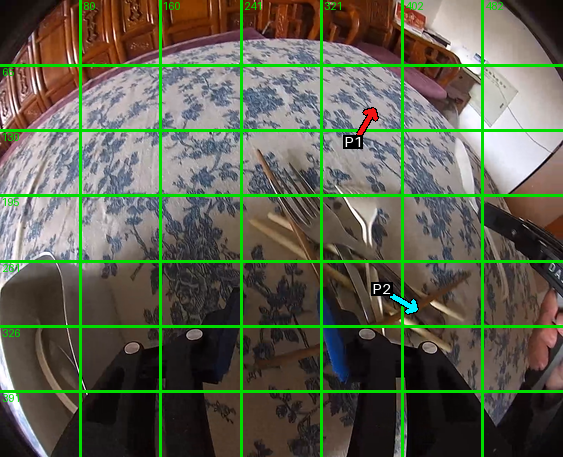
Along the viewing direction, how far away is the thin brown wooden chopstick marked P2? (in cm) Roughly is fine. 13
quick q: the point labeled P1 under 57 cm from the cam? Yep
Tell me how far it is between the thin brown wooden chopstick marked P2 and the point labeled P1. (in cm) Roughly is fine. 25
